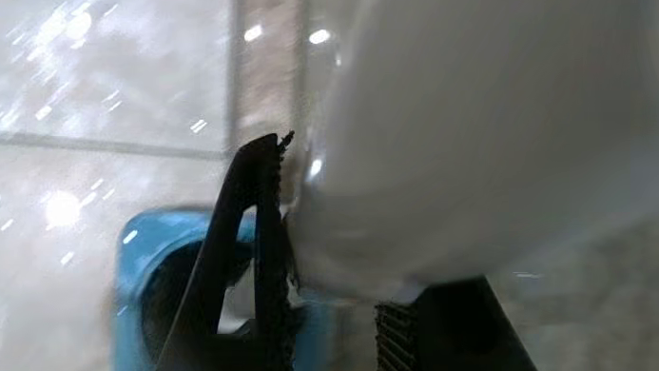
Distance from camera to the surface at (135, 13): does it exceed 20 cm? Yes.
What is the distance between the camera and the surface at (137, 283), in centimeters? I'd say 27.3 cm.
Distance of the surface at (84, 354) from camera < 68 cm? Yes.
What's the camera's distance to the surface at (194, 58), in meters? Roughly 0.451 m.
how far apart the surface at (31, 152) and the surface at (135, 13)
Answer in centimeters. Just about 12.8 cm.
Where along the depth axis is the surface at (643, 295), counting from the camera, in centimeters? I'd say 51.0 cm.
